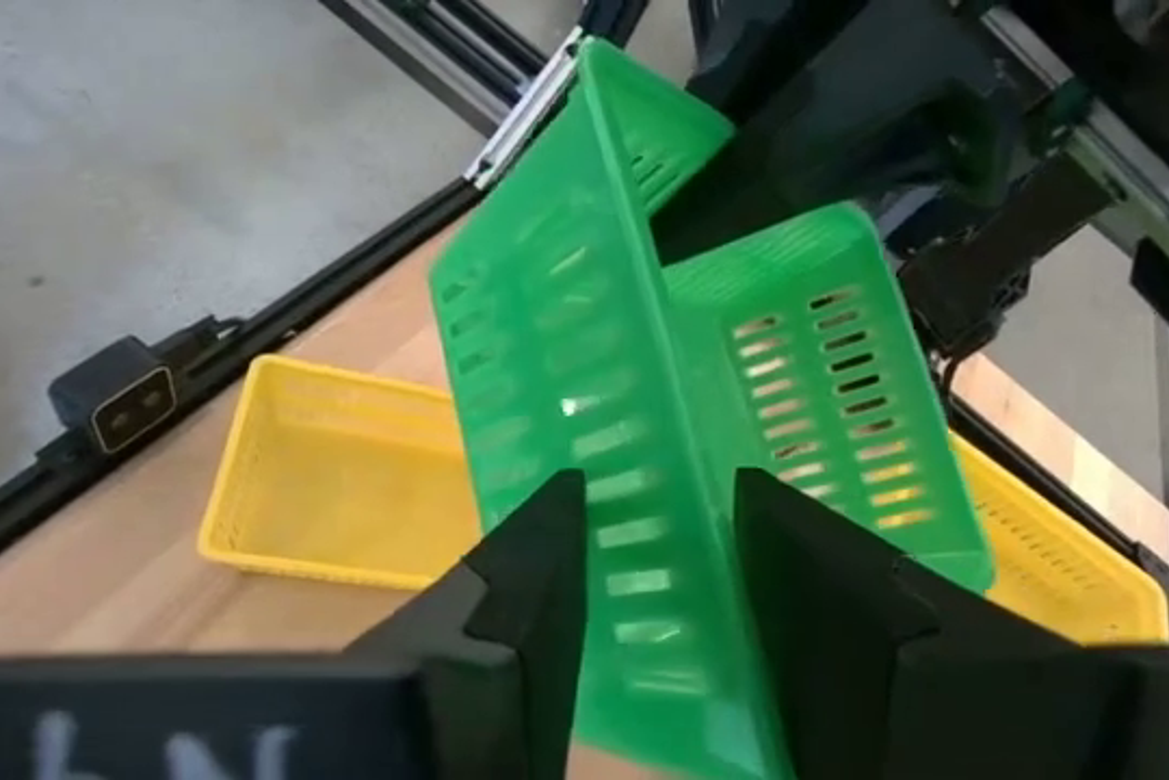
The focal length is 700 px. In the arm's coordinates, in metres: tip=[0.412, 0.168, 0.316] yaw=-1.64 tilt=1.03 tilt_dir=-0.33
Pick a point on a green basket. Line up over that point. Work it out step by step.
Green basket: at (648, 378)
Where the gripper would land: (670, 505)
Gap right in the image ≈ -0.009 m
Gap up in the image ≈ 0.015 m
Image right, in the arm's axes = (cos(yaw), sin(yaw)) = (cos(-1.64), sin(-1.64)) = (-0.069, -0.998)
Image up, in the arm's axes = (-sin(yaw), cos(yaw)) = (0.998, -0.069)
Move = gap right * image right + gap up * image up = -0.009 * (-0.069, -0.998) + 0.015 * (0.998, -0.069) = (0.016, 0.008) m
Target = tip + move = (0.412, 0.168) + (0.016, 0.008) = (0.428, 0.176) m
Length of the move = sqrt(0.016^2 + 0.008^2) = 0.018 m
Lined up to begin with (within 0.02 m)? 0.018 < 0.02, so yes
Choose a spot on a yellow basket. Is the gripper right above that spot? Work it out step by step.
Yellow basket: at (338, 505)
Where the gripper would land: (670, 505)
Gap right in the image ≈ -0.045 m
Gap up in the image ≈ 0.133 m
Image right, in the arm's axes = (cos(yaw), sin(yaw)) = (cos(-1.64), sin(-1.64)) = (-0.069, -0.998)
Image up, in the arm's axes = (-sin(yaw), cos(yaw)) = (0.998, -0.069)
Move = gap right * image right + gap up * image up = -0.045 * (-0.069, -0.998) + 0.133 * (0.998, -0.069) = (0.136, 0.036) m
Target = tip + move = (0.412, 0.168) + (0.136, 0.036) = (0.548, 0.204) m
Length of the move = sqrt(0.136^2 + 0.036^2) = 0.141 m
Lined up (within 0.02 m)? 0.141 >= 0.02, so no
